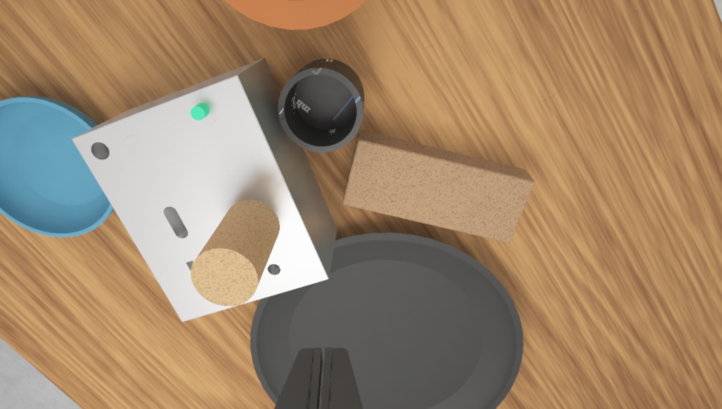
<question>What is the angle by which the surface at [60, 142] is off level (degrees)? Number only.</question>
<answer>0</answer>
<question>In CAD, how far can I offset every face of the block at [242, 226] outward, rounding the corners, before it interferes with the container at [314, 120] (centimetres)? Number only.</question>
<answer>0.4</answer>
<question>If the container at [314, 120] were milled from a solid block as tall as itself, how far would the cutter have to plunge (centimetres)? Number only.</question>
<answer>3.4</answer>
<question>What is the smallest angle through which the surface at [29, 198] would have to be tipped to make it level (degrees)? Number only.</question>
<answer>38</answer>
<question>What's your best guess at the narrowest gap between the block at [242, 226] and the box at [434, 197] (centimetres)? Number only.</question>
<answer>1.5</answer>
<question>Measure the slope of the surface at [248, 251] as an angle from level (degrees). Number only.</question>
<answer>90</answer>
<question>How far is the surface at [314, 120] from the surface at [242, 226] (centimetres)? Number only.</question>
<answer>9.8</answer>
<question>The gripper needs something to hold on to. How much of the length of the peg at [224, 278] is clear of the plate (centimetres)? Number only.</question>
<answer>5.4</answer>
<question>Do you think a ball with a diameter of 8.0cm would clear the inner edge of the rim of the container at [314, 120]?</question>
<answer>no</answer>
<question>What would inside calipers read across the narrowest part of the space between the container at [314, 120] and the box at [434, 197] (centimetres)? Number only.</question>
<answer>0.5</answer>
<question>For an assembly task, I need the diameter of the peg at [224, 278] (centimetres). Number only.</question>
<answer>3.1</answer>
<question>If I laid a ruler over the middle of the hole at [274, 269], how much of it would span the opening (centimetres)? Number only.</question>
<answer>0.8</answer>
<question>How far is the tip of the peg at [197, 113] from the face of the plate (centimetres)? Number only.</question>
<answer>0.8</answer>
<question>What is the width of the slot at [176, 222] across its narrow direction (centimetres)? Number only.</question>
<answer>0.8</answer>
